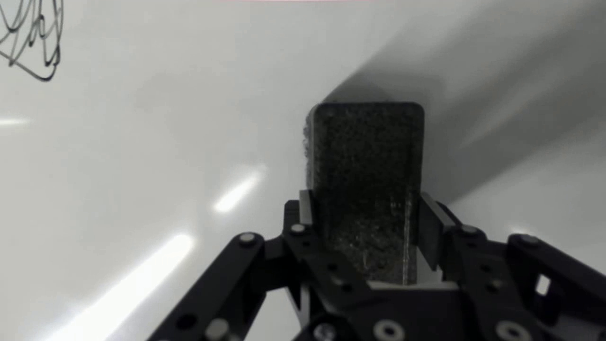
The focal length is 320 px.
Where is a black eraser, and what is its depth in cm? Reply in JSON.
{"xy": [369, 156], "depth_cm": 14.6}
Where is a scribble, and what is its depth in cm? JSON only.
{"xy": [32, 38], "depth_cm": 18.7}
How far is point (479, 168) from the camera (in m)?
0.173
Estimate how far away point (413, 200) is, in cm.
14.8
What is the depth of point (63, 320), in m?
0.225
